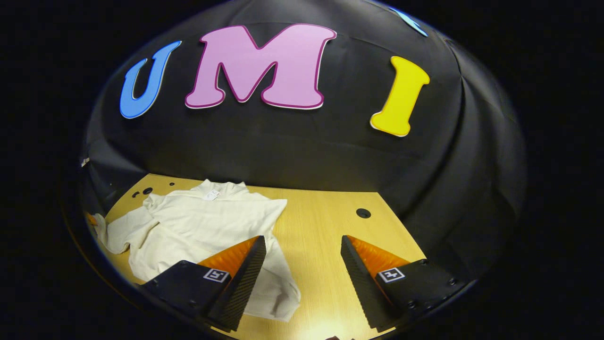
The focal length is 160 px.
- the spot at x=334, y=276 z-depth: 25 cm
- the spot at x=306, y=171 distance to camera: 49 cm
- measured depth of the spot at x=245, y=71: 25 cm
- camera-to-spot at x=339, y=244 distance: 33 cm
